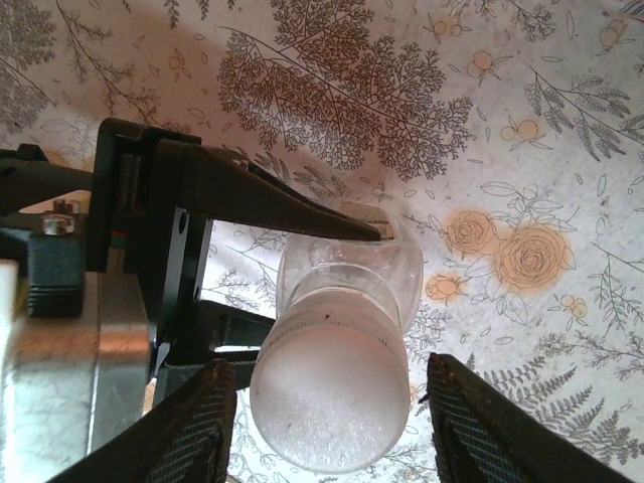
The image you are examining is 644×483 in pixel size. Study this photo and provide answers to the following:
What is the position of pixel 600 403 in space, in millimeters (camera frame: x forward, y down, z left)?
(259, 106, -185)

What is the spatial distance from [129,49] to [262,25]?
8.5cm

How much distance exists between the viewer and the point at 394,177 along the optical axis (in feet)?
0.787

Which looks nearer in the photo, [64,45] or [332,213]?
[332,213]

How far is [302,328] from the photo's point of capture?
0.306 feet

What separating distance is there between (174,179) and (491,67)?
0.189 meters

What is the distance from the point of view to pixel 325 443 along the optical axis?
9.4 cm

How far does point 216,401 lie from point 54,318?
0.035 metres

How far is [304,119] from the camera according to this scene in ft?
0.779

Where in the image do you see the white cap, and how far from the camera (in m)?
(327, 403), 0.093 m

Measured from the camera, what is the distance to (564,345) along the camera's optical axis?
25.3 cm

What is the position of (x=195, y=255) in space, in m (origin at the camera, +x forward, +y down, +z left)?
(0.175, 0.004, 0.057)

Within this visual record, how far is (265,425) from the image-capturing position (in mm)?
95

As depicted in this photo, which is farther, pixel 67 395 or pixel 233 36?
pixel 233 36

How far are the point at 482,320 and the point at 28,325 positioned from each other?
0.803 ft

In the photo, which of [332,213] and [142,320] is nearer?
[142,320]

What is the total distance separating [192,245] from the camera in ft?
0.568

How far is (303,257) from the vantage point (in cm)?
15.1
